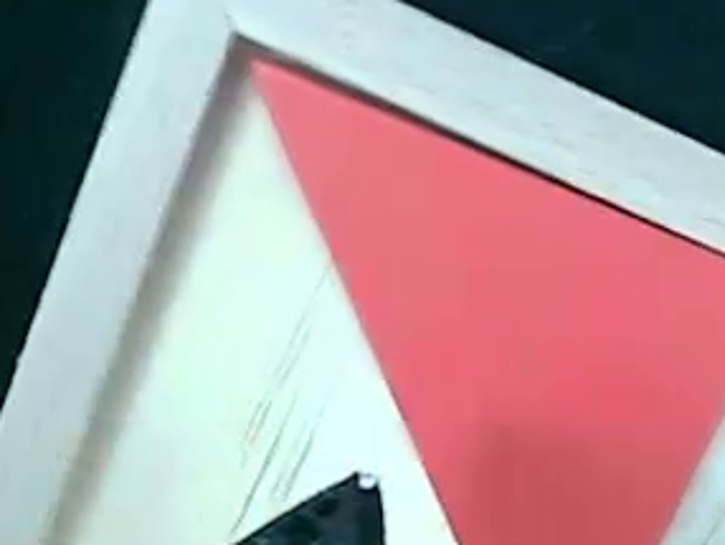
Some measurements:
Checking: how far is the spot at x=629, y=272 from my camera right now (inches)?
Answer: 5.7 in
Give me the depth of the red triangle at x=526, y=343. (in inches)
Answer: 5.8 in
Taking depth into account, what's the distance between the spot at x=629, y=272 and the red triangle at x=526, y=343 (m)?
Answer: 0.016 m
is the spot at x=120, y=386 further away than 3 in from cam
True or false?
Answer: true
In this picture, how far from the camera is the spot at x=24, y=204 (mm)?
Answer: 149 mm
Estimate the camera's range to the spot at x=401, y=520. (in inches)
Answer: 6.1 in
